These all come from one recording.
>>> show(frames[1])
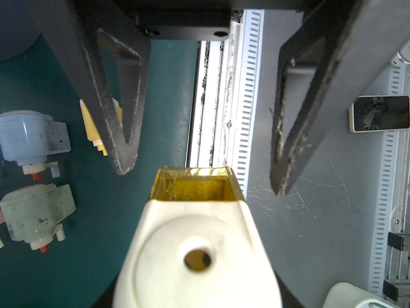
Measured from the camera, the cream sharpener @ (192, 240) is 2in away.
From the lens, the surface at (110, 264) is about 13in away.
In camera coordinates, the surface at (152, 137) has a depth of 13in.
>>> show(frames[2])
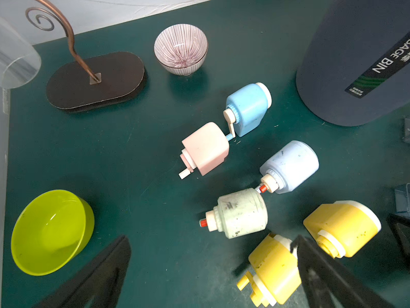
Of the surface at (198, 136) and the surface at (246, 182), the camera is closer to the surface at (198, 136).
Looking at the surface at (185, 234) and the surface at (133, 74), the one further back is the surface at (133, 74).
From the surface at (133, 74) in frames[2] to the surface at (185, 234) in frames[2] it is 13in.
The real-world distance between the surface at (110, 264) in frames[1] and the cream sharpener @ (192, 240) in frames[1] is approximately 14in.
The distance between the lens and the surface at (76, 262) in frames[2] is 12in.
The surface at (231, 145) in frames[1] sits 14in from the camera.
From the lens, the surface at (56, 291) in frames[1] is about 12in away.
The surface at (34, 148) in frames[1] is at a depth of 9in.
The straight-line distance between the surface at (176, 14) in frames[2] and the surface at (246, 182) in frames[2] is 18in.
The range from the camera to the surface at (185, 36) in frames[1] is 4in.
